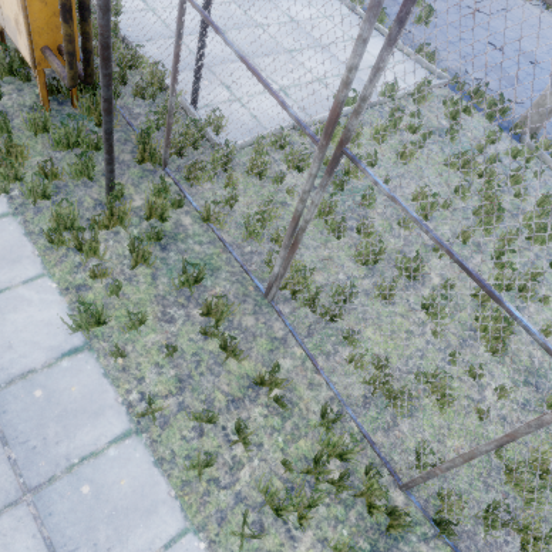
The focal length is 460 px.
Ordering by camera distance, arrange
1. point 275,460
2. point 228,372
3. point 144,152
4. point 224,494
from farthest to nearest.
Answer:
point 144,152 > point 228,372 > point 275,460 > point 224,494

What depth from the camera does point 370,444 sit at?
488cm

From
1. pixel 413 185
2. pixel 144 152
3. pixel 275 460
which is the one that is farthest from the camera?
pixel 413 185

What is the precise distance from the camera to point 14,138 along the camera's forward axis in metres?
5.99

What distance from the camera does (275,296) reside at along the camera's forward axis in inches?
216

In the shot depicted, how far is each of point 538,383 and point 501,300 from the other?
3583 mm

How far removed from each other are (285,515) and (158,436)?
1364mm

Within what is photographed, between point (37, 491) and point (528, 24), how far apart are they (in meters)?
16.8

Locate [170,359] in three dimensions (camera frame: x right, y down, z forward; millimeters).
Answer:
(-1124, 863, 4853)

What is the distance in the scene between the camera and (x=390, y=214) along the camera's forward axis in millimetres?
7060

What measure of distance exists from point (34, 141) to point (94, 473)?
439 centimetres

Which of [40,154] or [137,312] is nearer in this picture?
[137,312]

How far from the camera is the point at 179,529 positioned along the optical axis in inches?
159

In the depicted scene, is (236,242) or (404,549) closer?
(404,549)

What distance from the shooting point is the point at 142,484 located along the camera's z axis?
13.6 ft

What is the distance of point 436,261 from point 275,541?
4325mm

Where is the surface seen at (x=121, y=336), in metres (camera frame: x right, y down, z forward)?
(-1.64, 0.63, 4.85)

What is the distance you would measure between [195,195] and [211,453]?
133 inches

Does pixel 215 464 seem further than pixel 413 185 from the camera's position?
No

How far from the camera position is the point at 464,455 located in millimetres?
3881

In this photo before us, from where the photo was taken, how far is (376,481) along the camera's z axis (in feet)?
14.5

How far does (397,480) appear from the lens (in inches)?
186

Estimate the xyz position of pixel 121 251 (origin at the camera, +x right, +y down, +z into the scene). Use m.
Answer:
(-1.86, -0.31, 5.44)
